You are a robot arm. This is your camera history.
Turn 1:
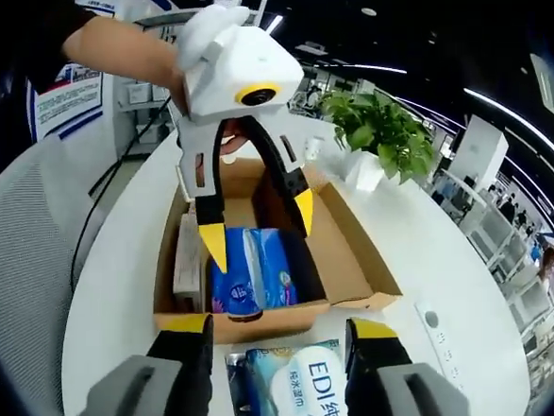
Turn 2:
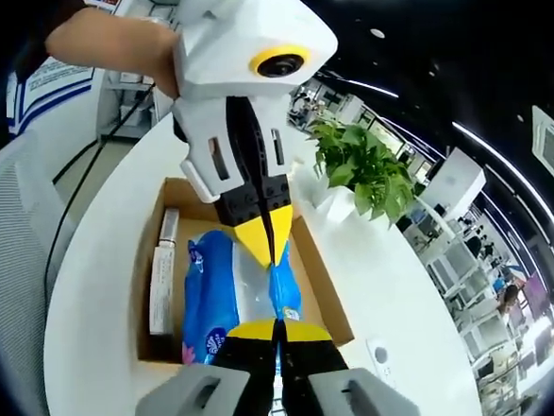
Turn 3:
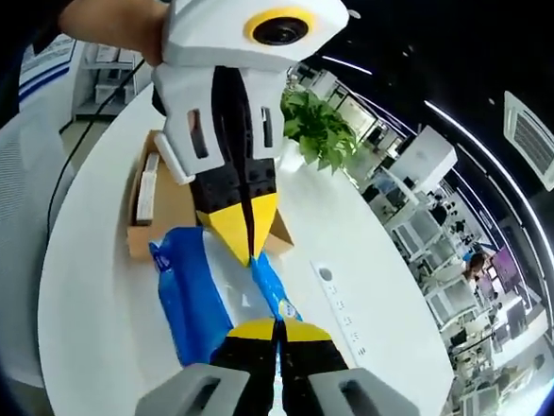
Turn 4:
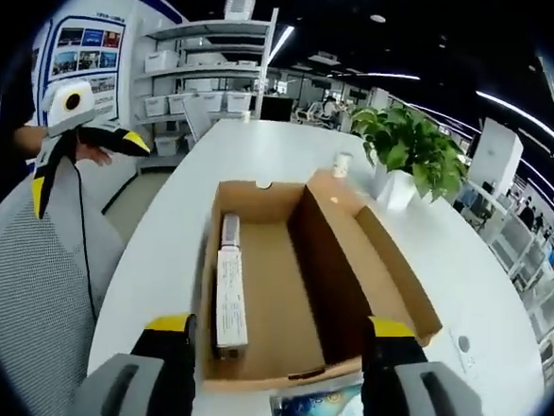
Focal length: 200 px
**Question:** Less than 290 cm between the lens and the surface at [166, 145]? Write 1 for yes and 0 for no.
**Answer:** 1

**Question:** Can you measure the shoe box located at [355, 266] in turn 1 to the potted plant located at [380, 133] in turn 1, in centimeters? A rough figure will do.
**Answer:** approx. 36 cm

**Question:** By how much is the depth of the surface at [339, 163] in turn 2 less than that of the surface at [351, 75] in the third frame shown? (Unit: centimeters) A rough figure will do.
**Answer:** 425 cm

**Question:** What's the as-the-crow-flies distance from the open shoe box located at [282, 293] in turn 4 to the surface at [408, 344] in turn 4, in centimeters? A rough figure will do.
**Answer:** approx. 21 cm

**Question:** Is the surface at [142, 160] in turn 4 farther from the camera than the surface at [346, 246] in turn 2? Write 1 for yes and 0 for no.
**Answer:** 1

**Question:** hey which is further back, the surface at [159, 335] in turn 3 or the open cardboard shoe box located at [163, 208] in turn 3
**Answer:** the open cardboard shoe box located at [163, 208] in turn 3

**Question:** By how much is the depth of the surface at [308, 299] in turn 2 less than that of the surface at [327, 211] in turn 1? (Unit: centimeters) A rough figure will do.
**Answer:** 8 cm

